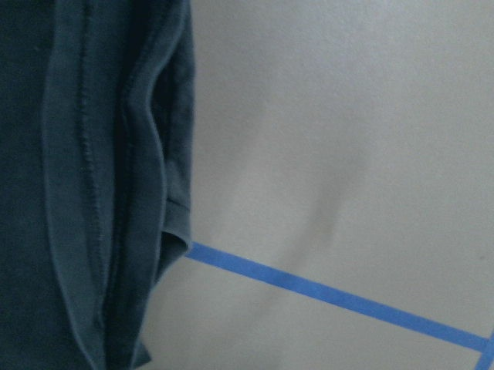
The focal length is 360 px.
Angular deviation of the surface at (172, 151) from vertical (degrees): 71
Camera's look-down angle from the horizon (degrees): 79
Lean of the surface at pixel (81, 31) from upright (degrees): 80
